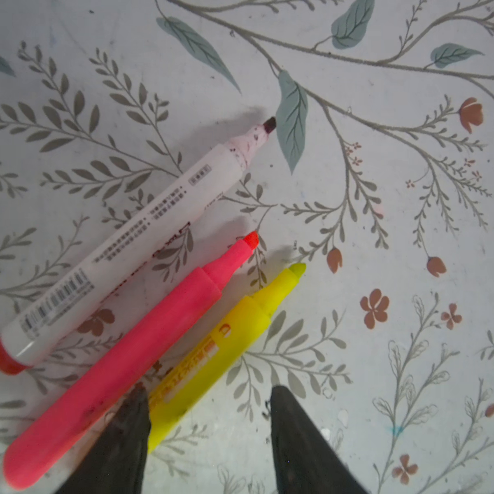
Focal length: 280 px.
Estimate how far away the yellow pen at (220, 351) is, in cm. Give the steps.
Actual size ≈ 1.5 cm
Opposite edges: (205, 337), (233, 363)
Size in the image = √((233 - 205)² + (363 - 337)²) = 38 px
Depth = focal length × actual size / size in the image = 280 × 1.5 / 38 = 11.1 cm
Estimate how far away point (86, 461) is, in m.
0.063
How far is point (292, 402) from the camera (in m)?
0.081
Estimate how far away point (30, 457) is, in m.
0.096
